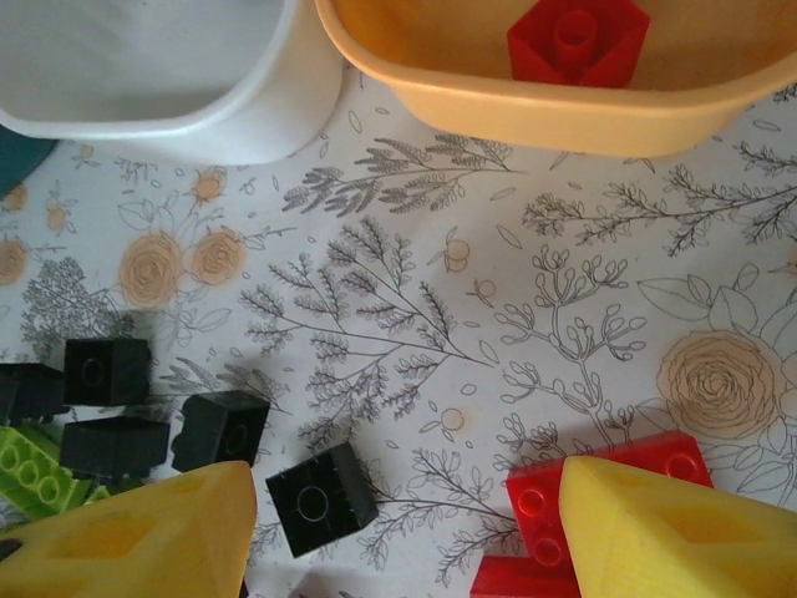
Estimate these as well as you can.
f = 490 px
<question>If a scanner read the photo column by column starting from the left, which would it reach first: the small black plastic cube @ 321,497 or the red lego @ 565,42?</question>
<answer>the small black plastic cube</answer>
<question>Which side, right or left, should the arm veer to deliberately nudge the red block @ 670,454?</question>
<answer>right</answer>
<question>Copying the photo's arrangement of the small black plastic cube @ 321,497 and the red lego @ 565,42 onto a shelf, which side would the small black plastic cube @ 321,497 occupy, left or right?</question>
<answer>left</answer>
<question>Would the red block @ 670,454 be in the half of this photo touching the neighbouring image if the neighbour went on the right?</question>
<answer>yes</answer>
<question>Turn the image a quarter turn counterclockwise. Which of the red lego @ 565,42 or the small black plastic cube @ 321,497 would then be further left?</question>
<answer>the red lego</answer>
